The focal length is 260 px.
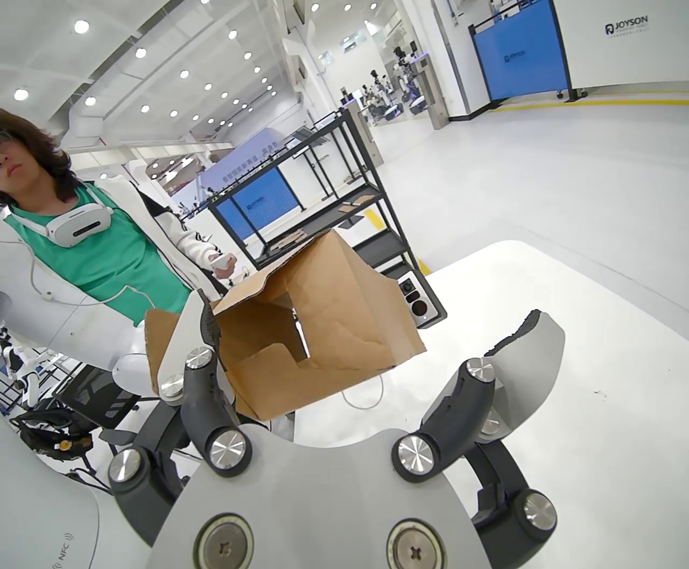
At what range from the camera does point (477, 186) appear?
2.154m

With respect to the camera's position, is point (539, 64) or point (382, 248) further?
point (539, 64)

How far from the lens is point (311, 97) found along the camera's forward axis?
184.34 inches

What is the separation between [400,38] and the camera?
4.071 m

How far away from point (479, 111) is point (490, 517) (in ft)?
14.918

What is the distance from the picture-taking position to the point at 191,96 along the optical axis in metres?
4.486

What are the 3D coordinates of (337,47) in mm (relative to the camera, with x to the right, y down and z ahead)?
(69, -3986, 4416)

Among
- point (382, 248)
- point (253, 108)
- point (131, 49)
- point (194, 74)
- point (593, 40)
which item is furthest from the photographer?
point (253, 108)

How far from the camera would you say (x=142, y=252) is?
74.6 centimetres

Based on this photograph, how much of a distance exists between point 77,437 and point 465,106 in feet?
16.693

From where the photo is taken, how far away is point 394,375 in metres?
0.478

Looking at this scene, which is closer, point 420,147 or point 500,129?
point 500,129

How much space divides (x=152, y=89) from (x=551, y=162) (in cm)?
523.4

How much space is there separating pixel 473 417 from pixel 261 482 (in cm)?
5.1

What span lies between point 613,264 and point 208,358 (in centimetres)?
157.4

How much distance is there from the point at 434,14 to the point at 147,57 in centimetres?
378.8

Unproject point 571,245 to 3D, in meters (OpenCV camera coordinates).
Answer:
(1.183, -0.139, 1.222)

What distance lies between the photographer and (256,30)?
13.603 feet

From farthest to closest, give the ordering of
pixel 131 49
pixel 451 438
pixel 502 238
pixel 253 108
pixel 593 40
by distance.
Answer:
pixel 253 108 > pixel 131 49 > pixel 593 40 > pixel 502 238 > pixel 451 438

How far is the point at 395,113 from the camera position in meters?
4.686

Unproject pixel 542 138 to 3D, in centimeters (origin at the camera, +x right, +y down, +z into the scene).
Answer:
(183.6, -118.8, 214.5)

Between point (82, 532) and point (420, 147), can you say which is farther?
point (420, 147)

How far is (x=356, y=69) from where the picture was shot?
4.498m
